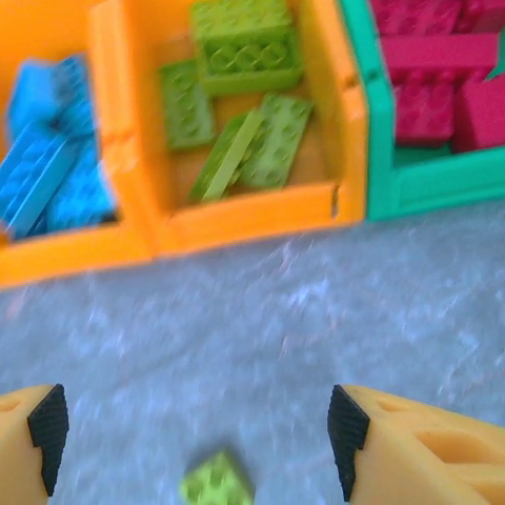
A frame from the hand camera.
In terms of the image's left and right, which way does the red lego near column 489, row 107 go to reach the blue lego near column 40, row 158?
left
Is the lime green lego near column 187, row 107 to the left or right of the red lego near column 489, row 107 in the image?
left
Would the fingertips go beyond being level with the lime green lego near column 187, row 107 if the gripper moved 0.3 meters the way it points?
Yep.
